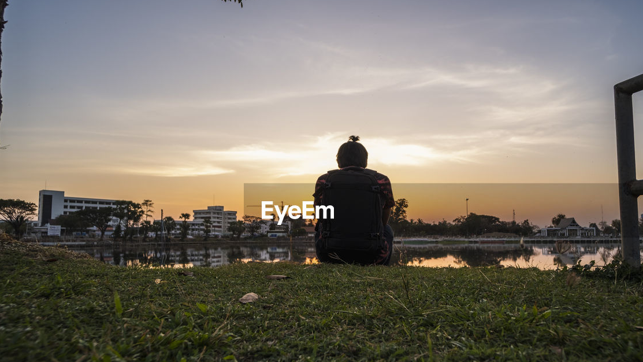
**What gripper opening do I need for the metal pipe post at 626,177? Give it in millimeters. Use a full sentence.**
The estimated width of the metal pipe post at 626,177 is 99 millimeters.

